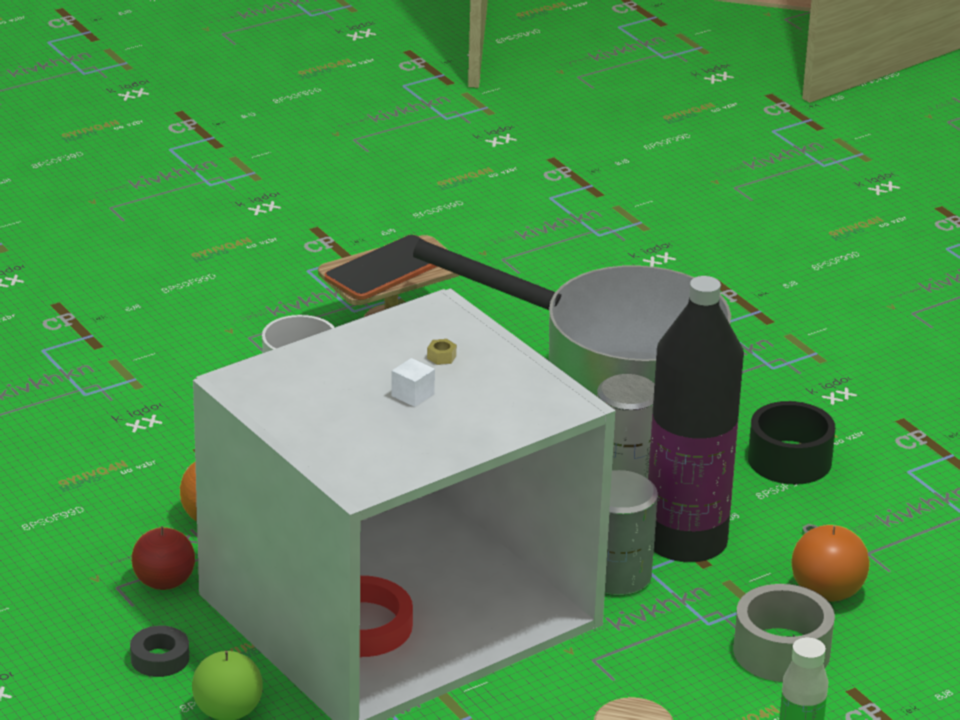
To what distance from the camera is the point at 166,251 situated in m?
3.69

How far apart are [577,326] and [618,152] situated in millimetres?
513

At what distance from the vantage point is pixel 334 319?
357.0cm

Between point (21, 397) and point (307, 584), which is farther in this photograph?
point (21, 397)

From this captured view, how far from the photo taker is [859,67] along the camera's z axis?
408.2 cm

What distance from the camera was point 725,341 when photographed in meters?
3.07

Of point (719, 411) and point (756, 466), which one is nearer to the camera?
point (719, 411)

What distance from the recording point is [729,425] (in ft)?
10.21

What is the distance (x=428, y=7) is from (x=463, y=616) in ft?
4.61

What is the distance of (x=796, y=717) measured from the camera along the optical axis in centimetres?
287.9

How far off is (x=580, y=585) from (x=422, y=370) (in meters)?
0.30

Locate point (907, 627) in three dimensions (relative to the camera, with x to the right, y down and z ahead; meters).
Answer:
(0.432, 0.270, 3.102)

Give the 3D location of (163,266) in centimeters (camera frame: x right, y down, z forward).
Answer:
(-37.7, -11.1, 366.2)

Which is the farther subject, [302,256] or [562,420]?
[302,256]

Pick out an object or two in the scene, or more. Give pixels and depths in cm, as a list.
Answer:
- phone (379,269): 350.4 cm
- nut (441,351): 301.0 cm

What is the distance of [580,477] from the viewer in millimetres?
3020

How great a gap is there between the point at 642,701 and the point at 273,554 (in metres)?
0.39

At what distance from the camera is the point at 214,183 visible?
3.83m
